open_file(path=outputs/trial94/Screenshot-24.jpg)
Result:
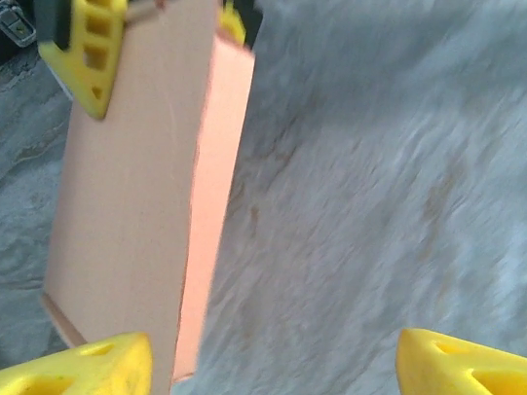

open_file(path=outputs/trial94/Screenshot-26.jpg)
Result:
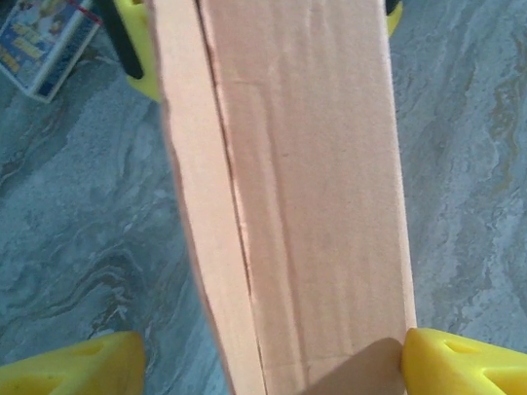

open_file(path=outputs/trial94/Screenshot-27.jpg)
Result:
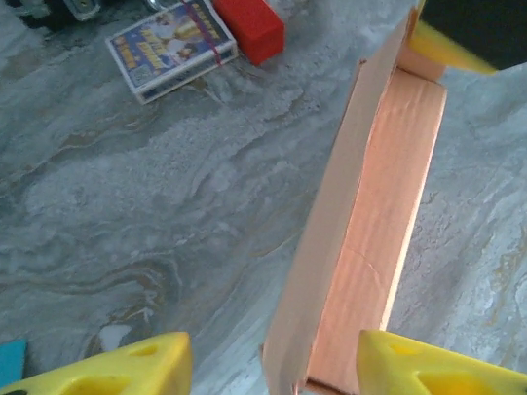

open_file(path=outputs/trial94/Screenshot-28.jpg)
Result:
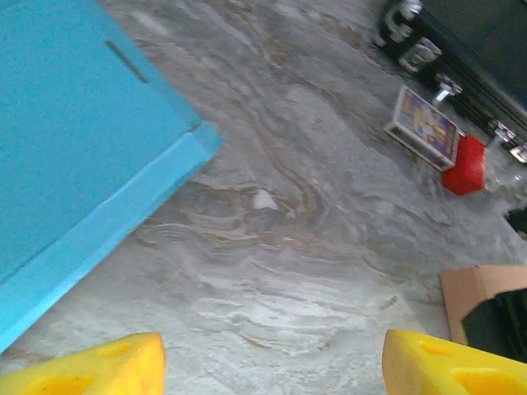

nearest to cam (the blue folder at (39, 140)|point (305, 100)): blue folder at (39, 140)
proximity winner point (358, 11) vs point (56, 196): point (56, 196)
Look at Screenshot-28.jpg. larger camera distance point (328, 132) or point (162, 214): point (328, 132)
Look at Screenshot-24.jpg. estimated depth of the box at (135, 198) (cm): 15.3
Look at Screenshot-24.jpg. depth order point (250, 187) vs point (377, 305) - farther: point (250, 187)
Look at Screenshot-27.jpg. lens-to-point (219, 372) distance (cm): 24.2
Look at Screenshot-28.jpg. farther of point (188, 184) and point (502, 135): point (502, 135)
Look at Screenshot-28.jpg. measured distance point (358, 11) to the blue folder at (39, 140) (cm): 38.9
